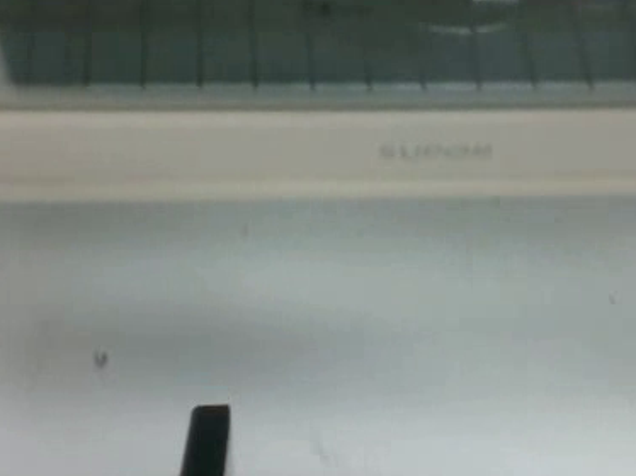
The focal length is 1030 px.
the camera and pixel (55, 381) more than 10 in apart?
yes

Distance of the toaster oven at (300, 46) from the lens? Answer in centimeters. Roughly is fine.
~47 cm

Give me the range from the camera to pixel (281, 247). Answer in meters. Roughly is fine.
~0.45 m

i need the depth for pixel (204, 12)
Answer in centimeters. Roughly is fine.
~47 cm

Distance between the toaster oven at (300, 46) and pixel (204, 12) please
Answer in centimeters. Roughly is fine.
~5 cm

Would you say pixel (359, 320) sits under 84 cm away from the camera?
yes

